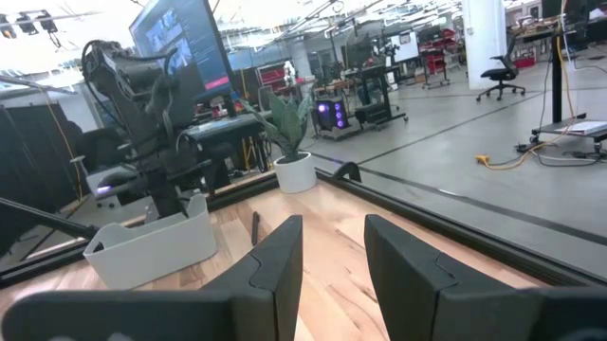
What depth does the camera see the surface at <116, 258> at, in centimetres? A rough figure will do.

47 cm.

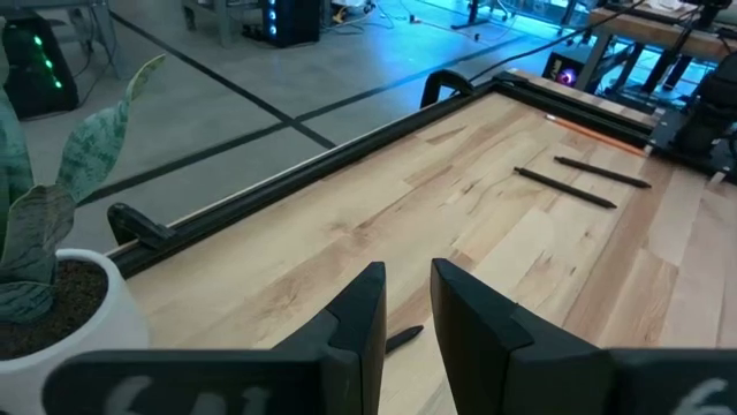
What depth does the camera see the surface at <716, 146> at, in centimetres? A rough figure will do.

64 cm.

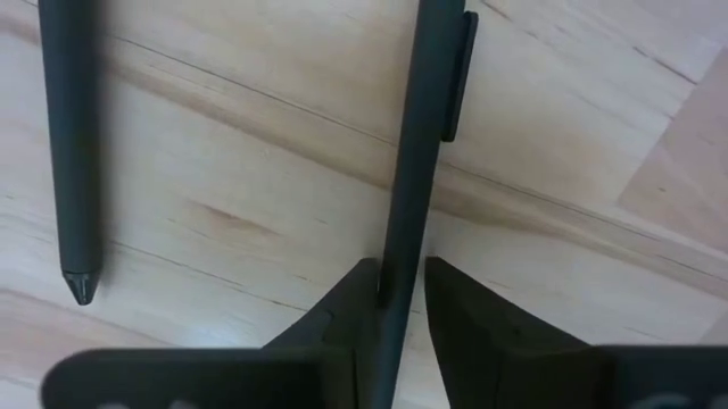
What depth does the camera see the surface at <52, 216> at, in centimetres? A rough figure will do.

11 cm.

